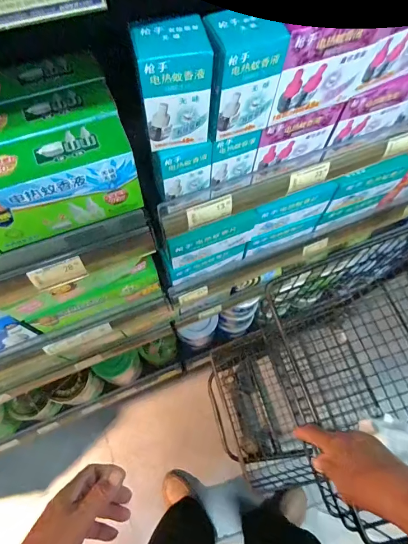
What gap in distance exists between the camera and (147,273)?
0.587m

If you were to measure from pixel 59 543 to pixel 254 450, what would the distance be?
32.39 inches

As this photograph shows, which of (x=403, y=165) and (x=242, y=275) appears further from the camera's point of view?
(x=242, y=275)

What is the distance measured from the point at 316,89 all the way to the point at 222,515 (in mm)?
1270

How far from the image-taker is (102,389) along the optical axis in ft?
3.699

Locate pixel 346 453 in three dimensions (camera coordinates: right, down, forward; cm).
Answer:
(15.7, 20.1, 36.6)

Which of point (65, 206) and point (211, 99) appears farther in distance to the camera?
point (65, 206)

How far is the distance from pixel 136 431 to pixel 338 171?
1.108m

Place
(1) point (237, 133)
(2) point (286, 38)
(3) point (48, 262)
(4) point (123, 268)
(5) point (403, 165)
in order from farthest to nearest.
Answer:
(5) point (403, 165), (4) point (123, 268), (3) point (48, 262), (1) point (237, 133), (2) point (286, 38)

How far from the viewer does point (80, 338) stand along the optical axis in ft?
2.146

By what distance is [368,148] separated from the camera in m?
0.493

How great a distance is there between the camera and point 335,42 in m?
0.301

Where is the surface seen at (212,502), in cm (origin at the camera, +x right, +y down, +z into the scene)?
(2.8, 79.4, 113.5)

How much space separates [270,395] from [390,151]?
842 millimetres

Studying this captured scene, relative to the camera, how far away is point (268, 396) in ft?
3.607

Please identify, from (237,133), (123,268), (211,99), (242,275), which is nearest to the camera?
(211,99)

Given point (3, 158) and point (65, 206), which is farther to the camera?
point (65, 206)

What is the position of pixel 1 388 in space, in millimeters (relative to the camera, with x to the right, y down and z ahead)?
(-452, 260, 736)

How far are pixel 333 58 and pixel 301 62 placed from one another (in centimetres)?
4.0

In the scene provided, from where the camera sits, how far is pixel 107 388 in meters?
1.139

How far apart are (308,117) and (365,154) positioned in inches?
6.59

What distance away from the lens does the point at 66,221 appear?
397mm

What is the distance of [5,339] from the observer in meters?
0.573
